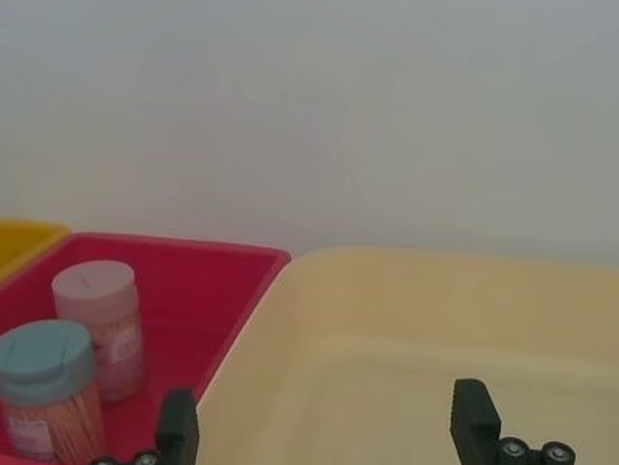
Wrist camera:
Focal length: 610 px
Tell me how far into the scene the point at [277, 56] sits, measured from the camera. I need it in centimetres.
About 47.0 cm.
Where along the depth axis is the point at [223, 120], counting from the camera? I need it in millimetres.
Somewhere near 495 mm.
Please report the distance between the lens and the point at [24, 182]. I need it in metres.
About 0.541 m.
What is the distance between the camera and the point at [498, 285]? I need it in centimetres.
41.0 cm or so.
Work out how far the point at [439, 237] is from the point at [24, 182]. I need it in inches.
approx 14.4 in
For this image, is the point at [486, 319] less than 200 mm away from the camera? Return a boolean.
False
